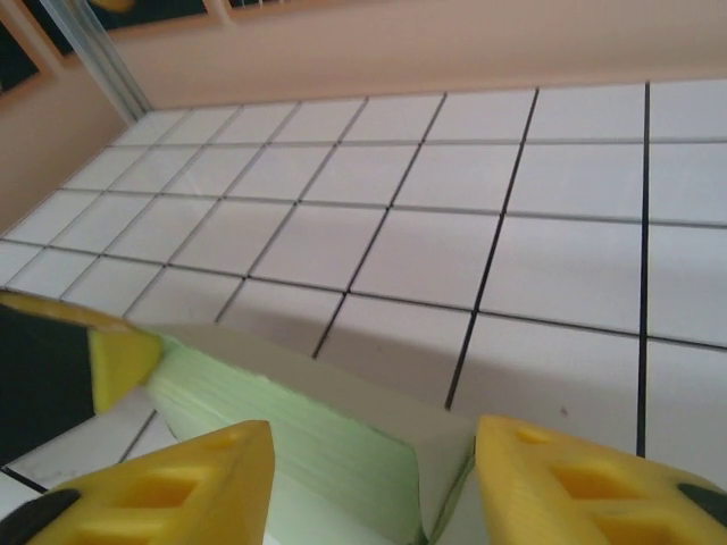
measured depth of pixel column 242, row 403 - 176 mm
more remote of pixel column 117, row 494 and pixel column 527, row 310 - pixel column 527, row 310
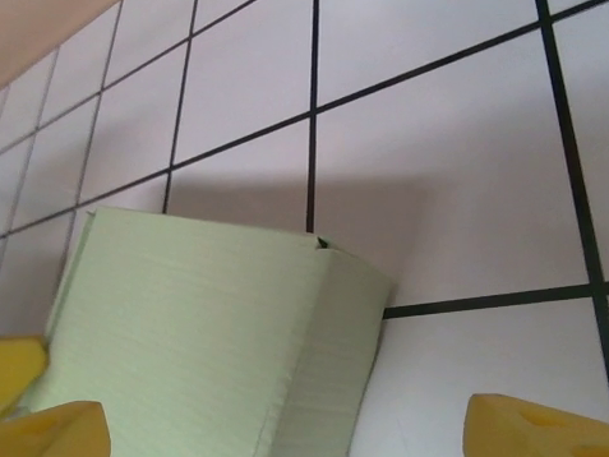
measured depth of pixel column 317, row 125 - 236 mm
more remote of pixel column 303, row 27 and pixel column 443, row 296 - pixel column 303, row 27
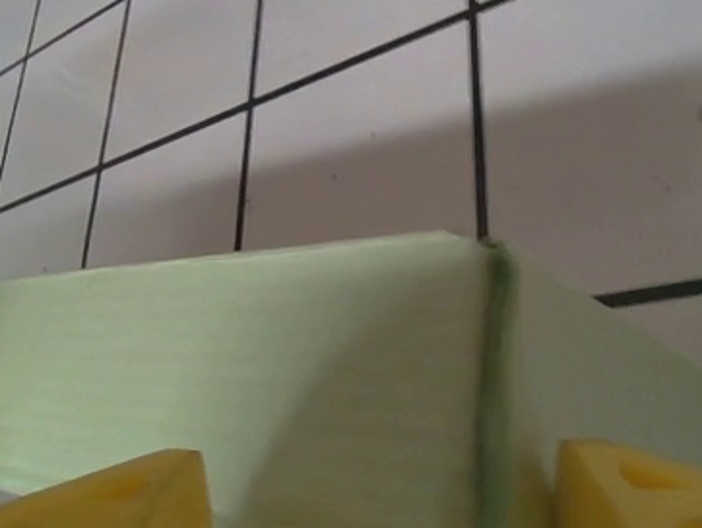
measured depth of pixel column 154, row 369 - 126 mm
more remote of pixel column 229, row 451 and pixel column 142, row 98 - pixel column 142, row 98
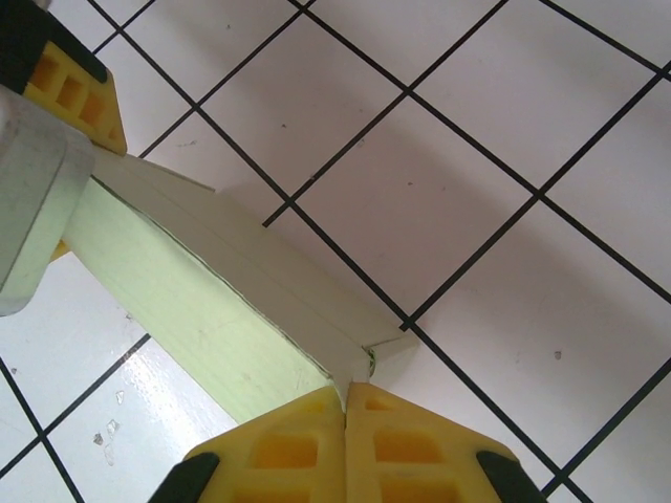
measured depth of pixel column 436, row 63 - 257 mm
